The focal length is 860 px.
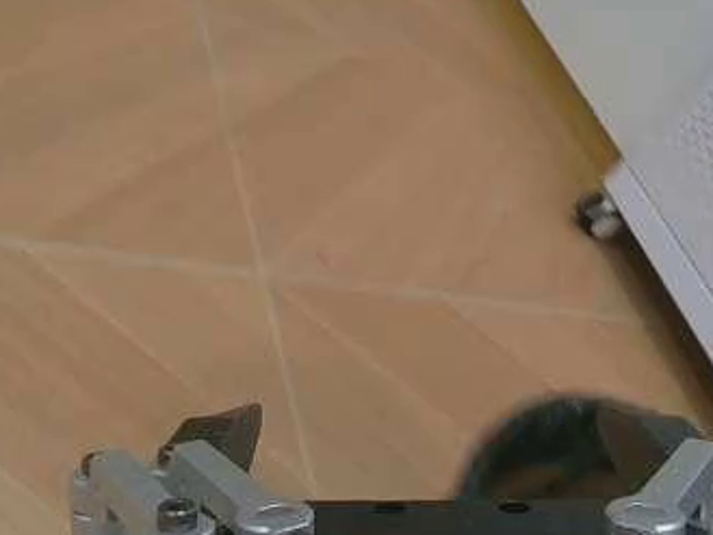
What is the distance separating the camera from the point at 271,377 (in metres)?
0.682

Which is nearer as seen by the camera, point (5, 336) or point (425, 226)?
point (5, 336)

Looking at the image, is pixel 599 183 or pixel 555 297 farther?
pixel 599 183

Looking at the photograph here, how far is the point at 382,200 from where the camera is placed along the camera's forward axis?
915 mm

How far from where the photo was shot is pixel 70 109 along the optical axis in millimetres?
767

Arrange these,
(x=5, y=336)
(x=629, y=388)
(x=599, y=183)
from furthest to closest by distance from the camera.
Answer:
1. (x=599, y=183)
2. (x=629, y=388)
3. (x=5, y=336)

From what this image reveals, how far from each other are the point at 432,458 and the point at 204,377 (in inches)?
7.88

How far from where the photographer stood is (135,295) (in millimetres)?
669

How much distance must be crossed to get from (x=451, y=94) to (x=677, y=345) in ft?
1.441

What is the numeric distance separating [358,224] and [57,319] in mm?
337

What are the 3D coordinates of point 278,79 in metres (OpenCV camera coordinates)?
(-0.088, -0.215, 0.969)

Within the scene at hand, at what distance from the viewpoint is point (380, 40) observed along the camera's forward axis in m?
1.158

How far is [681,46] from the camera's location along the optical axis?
41.17 inches

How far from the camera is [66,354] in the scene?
60.7 centimetres

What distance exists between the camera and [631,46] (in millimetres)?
1116

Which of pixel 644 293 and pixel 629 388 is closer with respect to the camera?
pixel 629 388

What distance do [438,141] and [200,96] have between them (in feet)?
1.041

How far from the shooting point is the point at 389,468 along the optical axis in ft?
2.235

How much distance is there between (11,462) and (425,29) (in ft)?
2.989

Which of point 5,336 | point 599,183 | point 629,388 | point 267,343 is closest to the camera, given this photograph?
point 5,336

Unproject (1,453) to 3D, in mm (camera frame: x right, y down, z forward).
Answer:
(-218, 114, 538)

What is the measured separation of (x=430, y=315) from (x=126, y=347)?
30.8 cm

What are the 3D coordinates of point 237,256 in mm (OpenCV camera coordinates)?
(-103, -10, 749)
